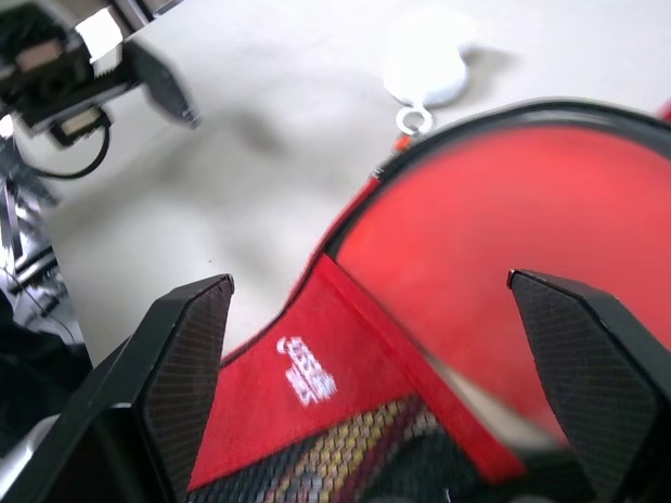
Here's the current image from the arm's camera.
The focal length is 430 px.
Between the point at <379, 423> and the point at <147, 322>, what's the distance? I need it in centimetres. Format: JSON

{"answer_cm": 11.1}

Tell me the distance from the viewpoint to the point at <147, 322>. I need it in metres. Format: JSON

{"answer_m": 0.072}

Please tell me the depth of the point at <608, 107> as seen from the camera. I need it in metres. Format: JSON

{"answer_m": 0.214}

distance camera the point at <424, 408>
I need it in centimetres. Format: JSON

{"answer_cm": 15.8}

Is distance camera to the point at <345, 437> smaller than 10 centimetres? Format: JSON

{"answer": false}

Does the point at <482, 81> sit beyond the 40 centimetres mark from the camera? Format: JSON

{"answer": false}

